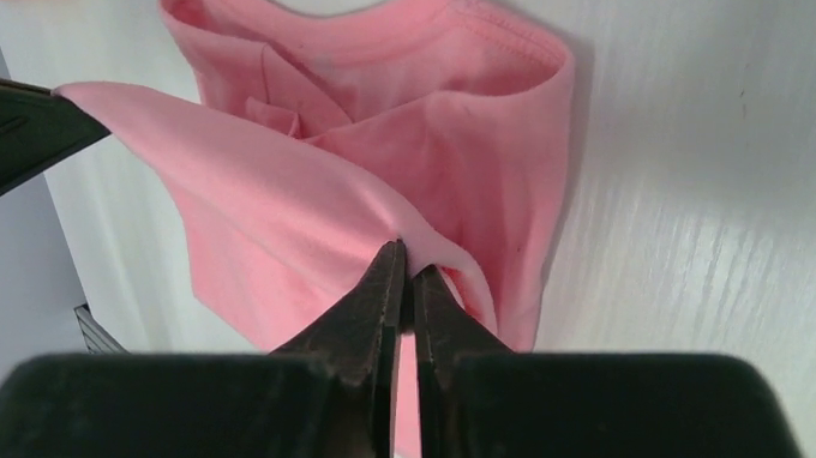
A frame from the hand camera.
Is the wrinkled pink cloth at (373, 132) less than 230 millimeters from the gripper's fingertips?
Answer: yes
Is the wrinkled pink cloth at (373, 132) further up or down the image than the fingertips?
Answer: up
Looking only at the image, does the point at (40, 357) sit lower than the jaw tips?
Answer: yes
